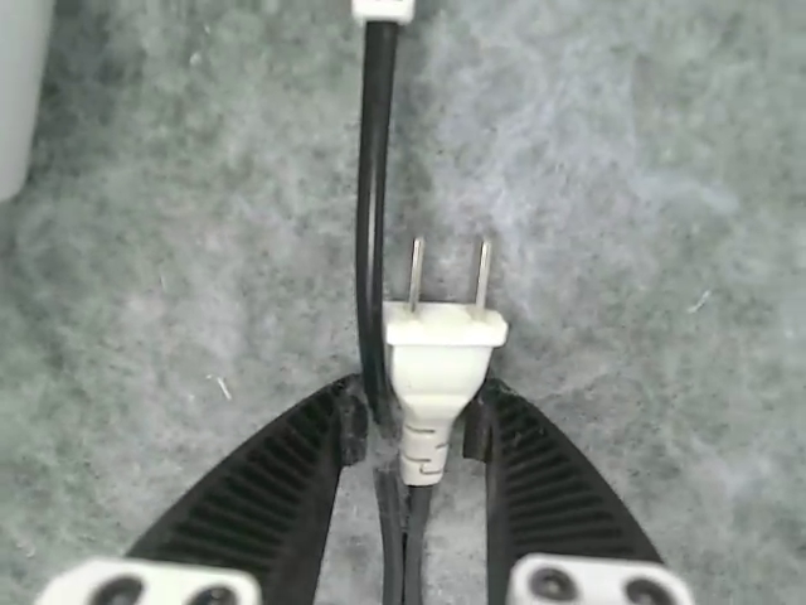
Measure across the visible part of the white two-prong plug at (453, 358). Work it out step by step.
Actual span ≈ 1.9 cm
Edges: (388, 365), (490, 355)
Span in pixels = √((490 − 388)² + (365 − 355)²) = 102 px
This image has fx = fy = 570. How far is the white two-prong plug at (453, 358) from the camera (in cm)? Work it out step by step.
Distance from the camera = focal length × actual span ÷ span in pixels = 570 × 1.9 ÷ 102 = 10.6 cm
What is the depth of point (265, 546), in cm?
8.3
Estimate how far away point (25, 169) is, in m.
0.100
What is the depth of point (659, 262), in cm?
11.0
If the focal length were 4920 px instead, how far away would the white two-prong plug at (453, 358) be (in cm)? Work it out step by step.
Distance from the camera = focal length × actual span ÷ span in pixels = 4920 × 1.9 ÷ 102 = 91.6 cm
